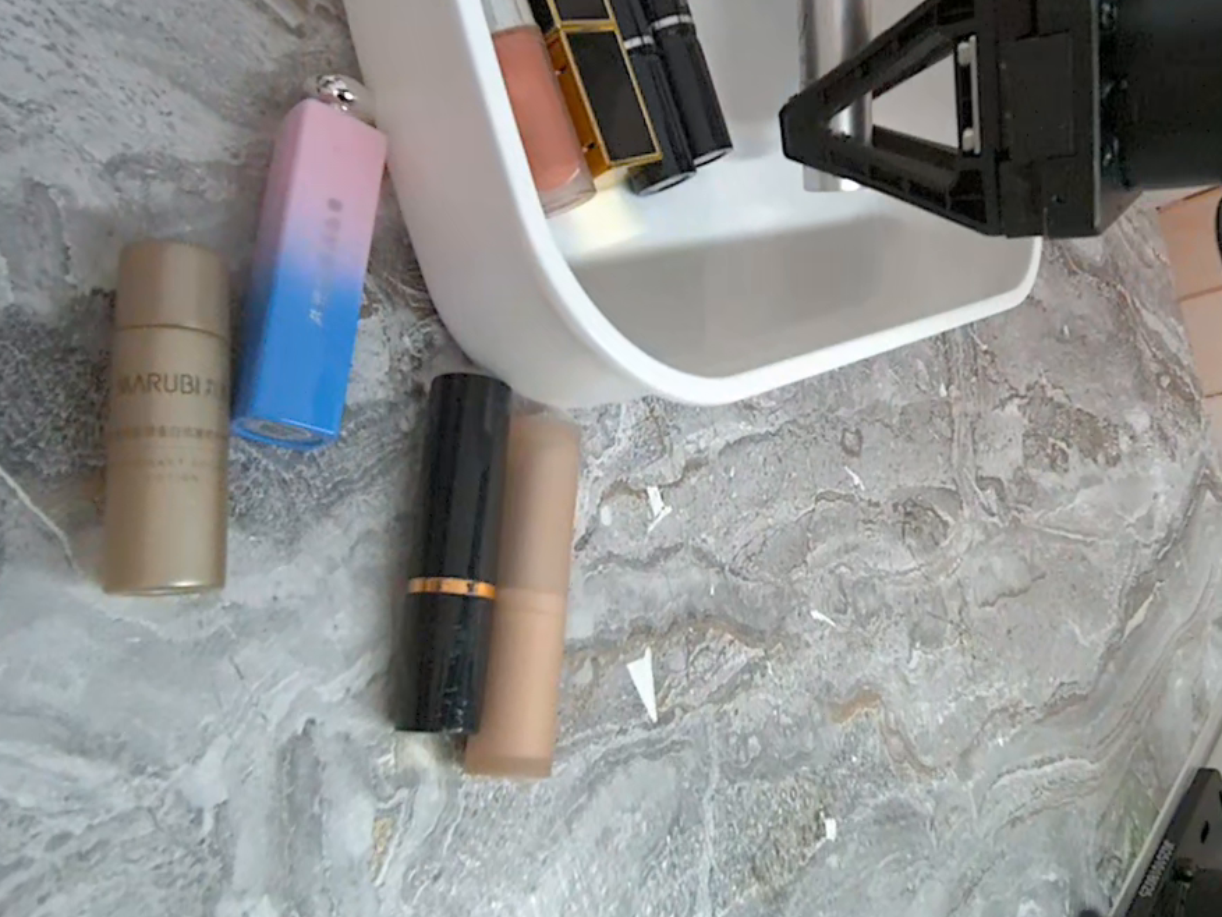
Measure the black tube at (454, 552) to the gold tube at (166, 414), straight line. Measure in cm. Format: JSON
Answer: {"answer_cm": 6.4}
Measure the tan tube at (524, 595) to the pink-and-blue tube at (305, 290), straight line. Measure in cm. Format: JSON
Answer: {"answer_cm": 8.0}
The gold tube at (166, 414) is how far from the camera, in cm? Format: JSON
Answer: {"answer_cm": 17.4}
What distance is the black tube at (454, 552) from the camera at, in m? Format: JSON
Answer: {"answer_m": 0.213}
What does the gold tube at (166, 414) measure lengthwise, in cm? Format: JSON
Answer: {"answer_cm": 6.3}
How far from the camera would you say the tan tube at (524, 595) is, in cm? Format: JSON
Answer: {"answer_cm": 22.3}
